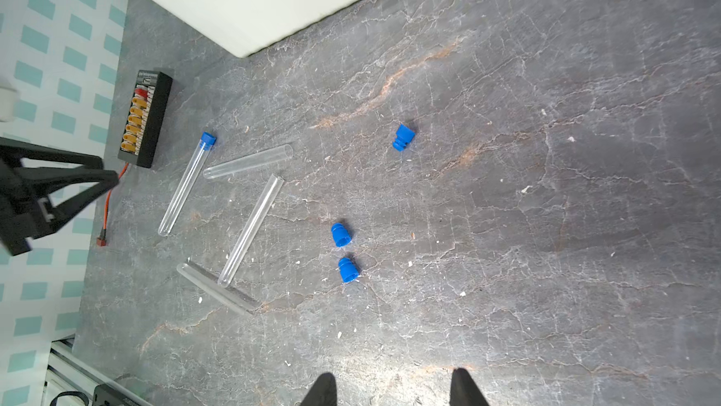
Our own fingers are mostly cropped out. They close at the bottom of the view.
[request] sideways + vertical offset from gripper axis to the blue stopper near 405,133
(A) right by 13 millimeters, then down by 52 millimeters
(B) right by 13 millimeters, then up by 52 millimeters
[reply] B
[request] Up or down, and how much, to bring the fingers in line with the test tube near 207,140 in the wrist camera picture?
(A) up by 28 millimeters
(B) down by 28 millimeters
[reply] A
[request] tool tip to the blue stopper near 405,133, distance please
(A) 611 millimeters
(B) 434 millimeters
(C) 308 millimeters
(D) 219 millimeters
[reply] D
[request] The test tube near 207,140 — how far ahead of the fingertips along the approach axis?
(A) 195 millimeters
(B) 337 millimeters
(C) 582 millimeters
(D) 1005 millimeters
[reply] B
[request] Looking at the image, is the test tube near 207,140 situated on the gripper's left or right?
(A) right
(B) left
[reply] B
